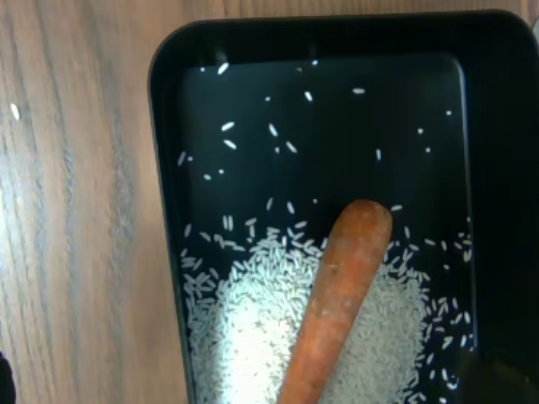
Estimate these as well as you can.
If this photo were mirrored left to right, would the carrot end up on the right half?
No.
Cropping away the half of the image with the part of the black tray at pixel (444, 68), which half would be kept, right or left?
Left.
